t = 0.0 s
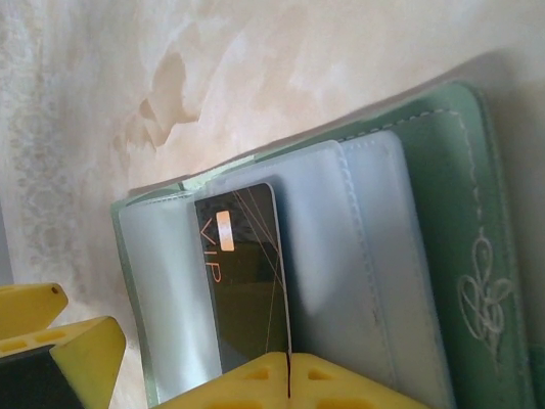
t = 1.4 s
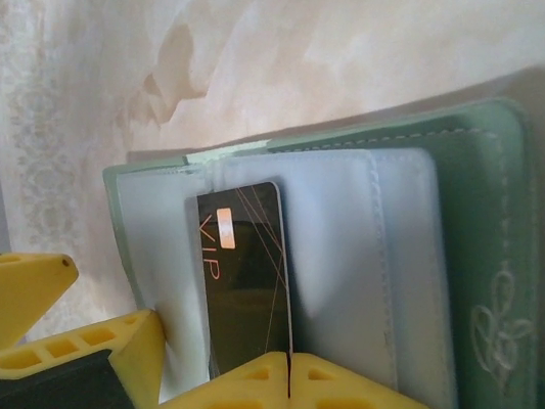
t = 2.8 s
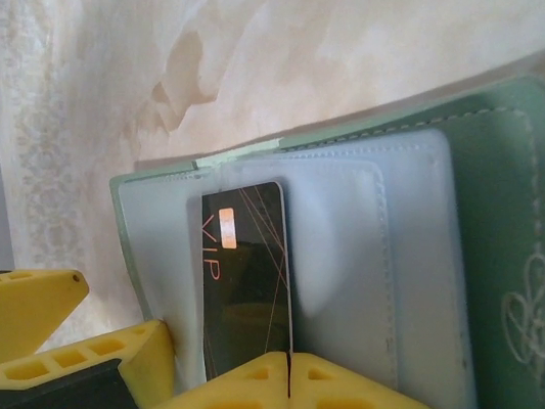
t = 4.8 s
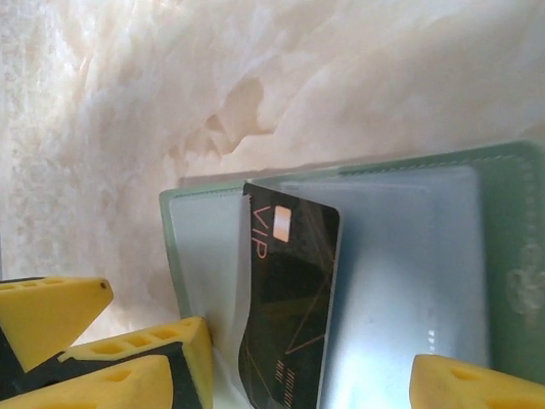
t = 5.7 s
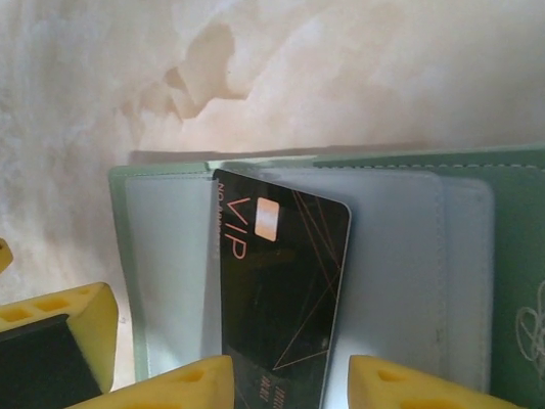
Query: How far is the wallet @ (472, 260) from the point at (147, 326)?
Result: ~5.7 inches.
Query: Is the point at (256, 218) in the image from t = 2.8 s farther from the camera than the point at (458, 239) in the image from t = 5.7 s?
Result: Yes.
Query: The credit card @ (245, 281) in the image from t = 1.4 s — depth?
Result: ~4.3 inches.
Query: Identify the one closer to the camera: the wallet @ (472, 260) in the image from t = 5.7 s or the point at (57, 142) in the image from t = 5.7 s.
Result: The wallet @ (472, 260) in the image from t = 5.7 s.
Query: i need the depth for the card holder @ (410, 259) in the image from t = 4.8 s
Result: ~4.4 inches.
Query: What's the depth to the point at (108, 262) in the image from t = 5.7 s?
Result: ~8.1 inches.
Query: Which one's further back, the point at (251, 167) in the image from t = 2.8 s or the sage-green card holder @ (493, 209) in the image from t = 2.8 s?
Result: The point at (251, 167) in the image from t = 2.8 s.
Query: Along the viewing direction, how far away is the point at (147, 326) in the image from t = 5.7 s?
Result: ~7.0 inches.
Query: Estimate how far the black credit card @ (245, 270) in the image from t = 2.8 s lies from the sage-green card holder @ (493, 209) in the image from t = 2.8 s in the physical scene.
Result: ~2.6 inches.
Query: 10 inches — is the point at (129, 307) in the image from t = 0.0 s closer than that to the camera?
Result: Yes.
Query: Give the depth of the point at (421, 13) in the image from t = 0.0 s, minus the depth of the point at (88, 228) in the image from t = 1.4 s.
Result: -6.8 inches.
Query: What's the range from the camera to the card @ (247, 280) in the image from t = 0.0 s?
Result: ~4.3 inches.
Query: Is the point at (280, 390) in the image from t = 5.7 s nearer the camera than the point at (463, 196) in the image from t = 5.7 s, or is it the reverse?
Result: The point at (463, 196) in the image from t = 5.7 s.
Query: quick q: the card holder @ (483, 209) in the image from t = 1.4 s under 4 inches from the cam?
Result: Yes.
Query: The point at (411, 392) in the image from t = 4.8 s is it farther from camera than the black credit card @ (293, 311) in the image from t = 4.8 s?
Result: No.
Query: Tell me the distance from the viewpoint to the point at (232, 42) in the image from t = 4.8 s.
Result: ~6.8 inches.
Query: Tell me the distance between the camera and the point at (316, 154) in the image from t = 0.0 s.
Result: ~3.4 inches.
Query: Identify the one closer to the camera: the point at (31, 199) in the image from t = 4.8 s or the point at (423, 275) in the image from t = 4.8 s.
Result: The point at (423, 275) in the image from t = 4.8 s.
